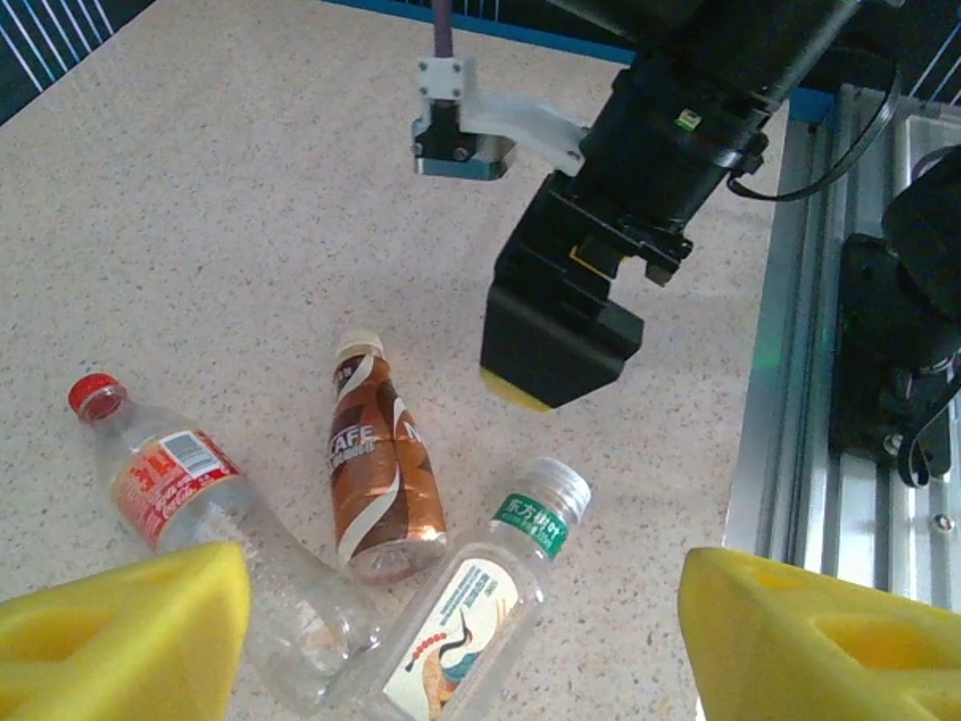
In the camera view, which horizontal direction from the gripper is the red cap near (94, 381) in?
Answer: Left.
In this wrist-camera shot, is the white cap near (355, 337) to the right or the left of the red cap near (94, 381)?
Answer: Right.
